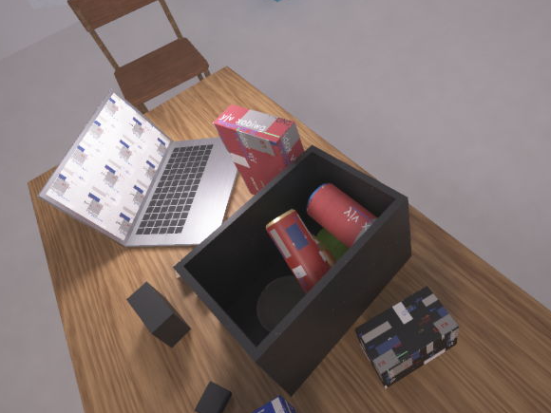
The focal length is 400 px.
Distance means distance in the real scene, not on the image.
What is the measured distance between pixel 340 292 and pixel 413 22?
2.500 metres

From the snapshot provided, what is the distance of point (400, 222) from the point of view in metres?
0.587

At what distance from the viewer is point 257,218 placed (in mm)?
666

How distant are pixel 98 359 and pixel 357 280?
1.617 ft

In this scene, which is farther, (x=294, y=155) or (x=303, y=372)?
(x=294, y=155)

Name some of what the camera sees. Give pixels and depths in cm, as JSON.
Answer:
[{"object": "charger", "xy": [212, 403], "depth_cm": 63.3}, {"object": "can", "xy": [298, 249], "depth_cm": 58.3}, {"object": "box", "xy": [158, 314], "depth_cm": 68.9}]

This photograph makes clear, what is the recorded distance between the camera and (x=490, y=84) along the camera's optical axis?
196.6 centimetres

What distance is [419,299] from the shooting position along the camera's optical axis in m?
0.568

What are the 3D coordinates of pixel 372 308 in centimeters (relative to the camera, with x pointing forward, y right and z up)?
(65.8, 16.1, -16.7)

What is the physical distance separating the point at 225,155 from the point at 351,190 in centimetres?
41.1

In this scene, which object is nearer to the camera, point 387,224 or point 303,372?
point 387,224

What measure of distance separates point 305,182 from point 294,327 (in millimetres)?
272

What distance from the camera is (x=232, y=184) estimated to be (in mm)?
907

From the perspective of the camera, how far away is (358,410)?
0.580 meters

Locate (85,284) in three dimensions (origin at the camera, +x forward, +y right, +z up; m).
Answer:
(0.871, -0.391, -0.159)

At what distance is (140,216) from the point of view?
929 mm

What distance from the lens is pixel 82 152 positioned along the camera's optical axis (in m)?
0.855

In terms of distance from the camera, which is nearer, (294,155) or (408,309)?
(408,309)
